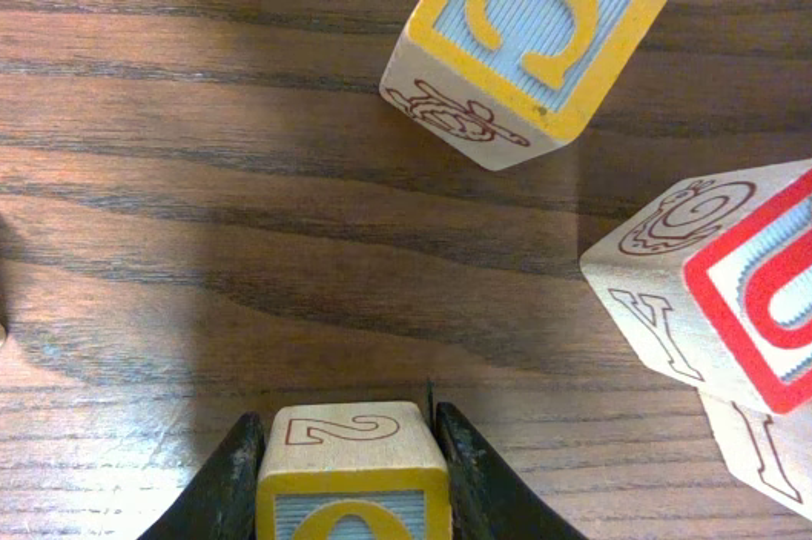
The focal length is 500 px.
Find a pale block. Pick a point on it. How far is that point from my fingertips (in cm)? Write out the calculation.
Where the fingertips would meet: at (338, 456), depth: about 9.5 cm
Pale block: at (352, 476), depth: about 7.4 cm
Ahead = object depth - fingertip depth = 7.4 - 9.5 = -2.1 cm
Right of the fingertips: about 0.2 cm
Down from the fingertips: about -0.5 cm
Total distance = sqrt(ahead^2 + right^2 + down^2) = sqrt((-2.1)^2 + 0.2^2 + (-0.5)^2) = 2.2 cm
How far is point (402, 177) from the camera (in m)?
0.10
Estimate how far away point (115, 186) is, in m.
0.10
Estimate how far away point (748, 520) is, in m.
0.11
